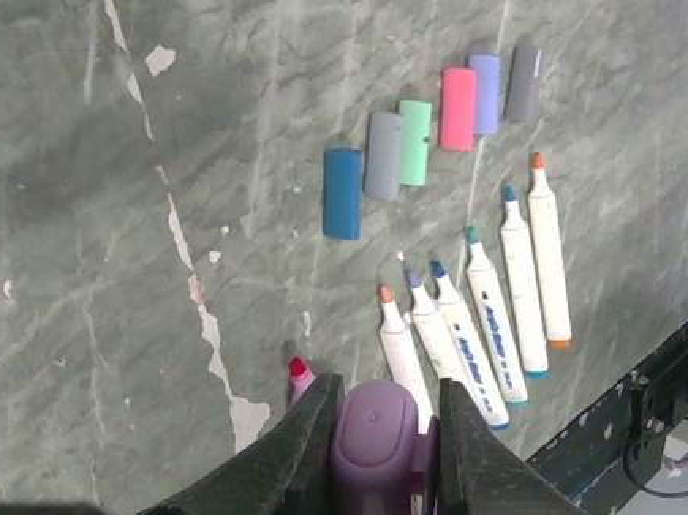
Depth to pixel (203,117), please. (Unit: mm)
Looks like 209 millimetres.

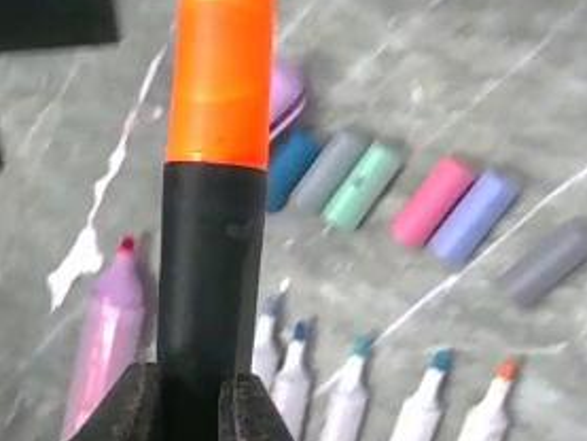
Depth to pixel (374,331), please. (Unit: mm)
Looks like 319 millimetres.

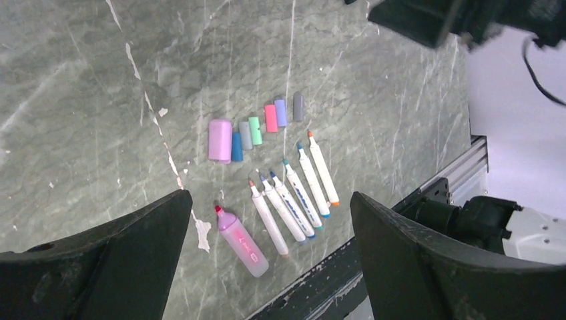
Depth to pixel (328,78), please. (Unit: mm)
Looks like 375 millimetres.

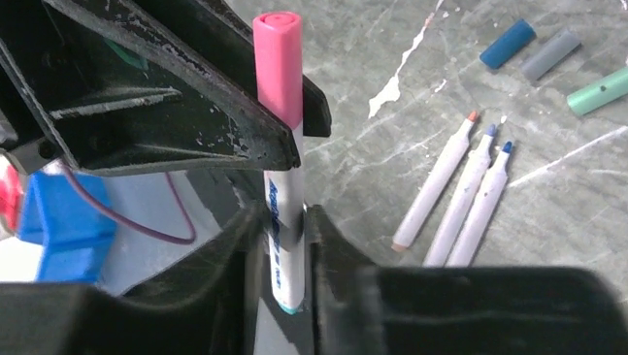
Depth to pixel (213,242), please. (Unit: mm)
Looks like 107 millimetres.

